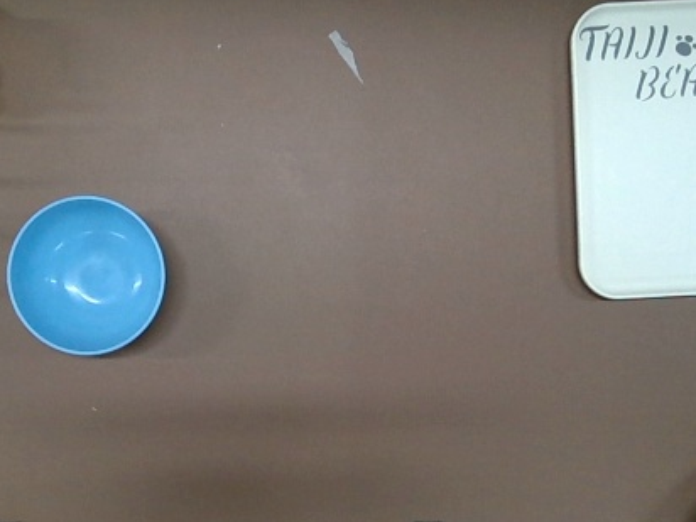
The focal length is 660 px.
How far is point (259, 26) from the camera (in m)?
0.588
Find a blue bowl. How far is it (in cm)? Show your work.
Position in the image: (85, 274)
Edges: (7, 275), (164, 275)
Size in the image = 164 - 7 = 157 px
True size ≈ 13.4 cm
Distance = focal length · true size / size in the image = 660 · 13.4 / 157 = 56.3 cm
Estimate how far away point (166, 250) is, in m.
0.595
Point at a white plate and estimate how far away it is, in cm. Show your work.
Position in the image: (683, 83)
Edges: (682, 1), (694, 295)
Size in the image = √((694 - 682)² + (295 - 1)²) = 294 px
True size ≈ 26.2 cm
Distance = focal length · true size / size in the image = 660 · 26.2 / 294 = 58.8 cm
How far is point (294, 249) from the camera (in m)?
0.592
